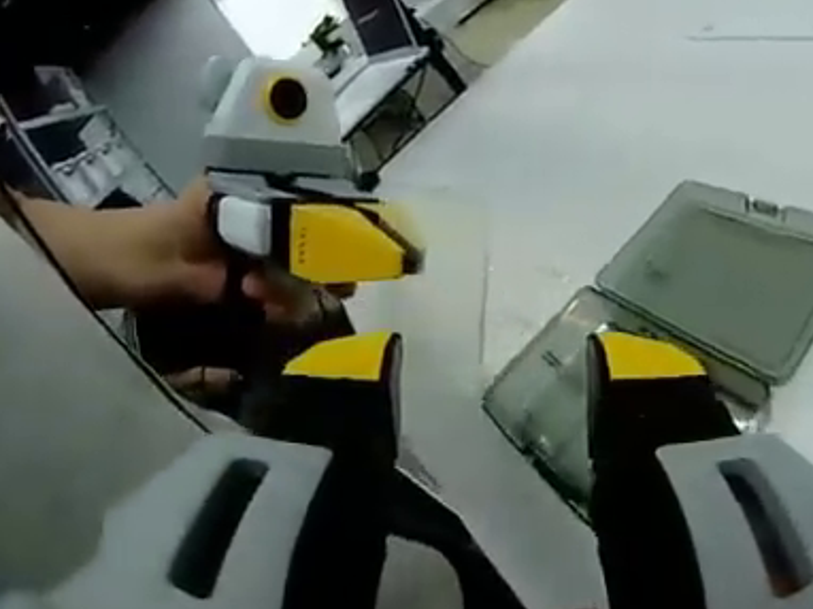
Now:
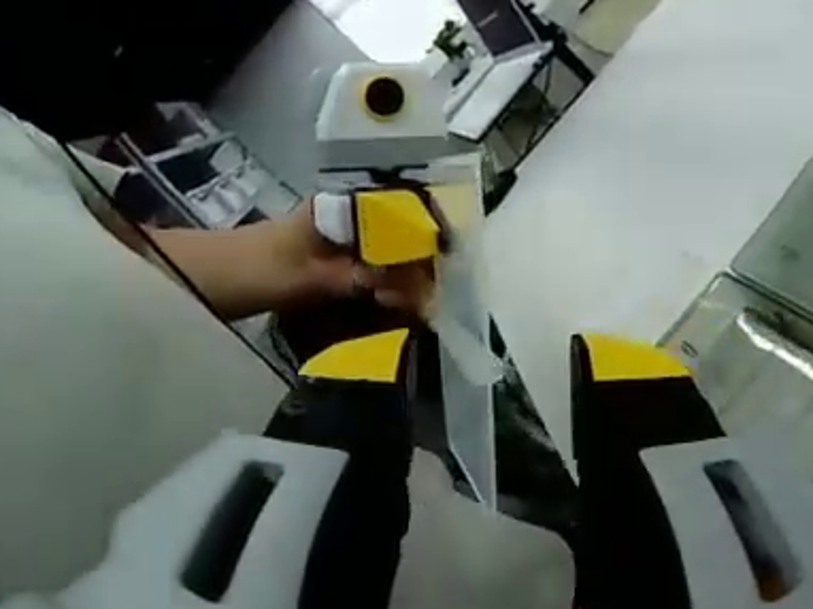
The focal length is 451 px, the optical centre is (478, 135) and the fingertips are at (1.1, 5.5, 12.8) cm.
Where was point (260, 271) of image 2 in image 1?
[121, 262]
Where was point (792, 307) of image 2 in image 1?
[659, 323]
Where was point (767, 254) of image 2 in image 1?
[632, 271]
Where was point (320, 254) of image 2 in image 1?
[192, 255]
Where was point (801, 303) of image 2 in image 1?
[668, 319]
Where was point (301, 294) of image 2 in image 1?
[158, 293]
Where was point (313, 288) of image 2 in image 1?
[173, 289]
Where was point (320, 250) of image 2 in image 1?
[197, 251]
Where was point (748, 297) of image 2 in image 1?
[612, 311]
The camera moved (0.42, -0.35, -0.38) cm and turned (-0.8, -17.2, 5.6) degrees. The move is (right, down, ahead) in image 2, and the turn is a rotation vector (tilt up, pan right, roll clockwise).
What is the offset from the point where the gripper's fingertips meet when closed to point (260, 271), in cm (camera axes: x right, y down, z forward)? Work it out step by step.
In image 1: (121, 262)
Lens distortion: too large to triangulate
Depth: about 31.4 cm
Right of the camera: about -17.2 cm
Down from the camera: about 10.7 cm
Offset = (right, down, depth) - fingertips = (-17.2, 10.7, 31.4) - (1.1, 5.5, 12.8) = (-18.3, 5.2, 18.6) cm
Is that point where the fingertips would close? no
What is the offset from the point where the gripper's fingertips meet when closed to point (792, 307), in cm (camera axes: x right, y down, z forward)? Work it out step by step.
In image 1: (659, 323)
Lens distortion: too large to triangulate
Depth: about 21.1 cm
Right of the camera: about 19.2 cm
Down from the camera: about 10.5 cm
Offset = (right, down, depth) - fingertips = (19.2, 10.5, 21.1) - (1.1, 5.5, 12.8) = (18.1, 5.0, 8.3) cm
Is that point where the fingertips would close? no
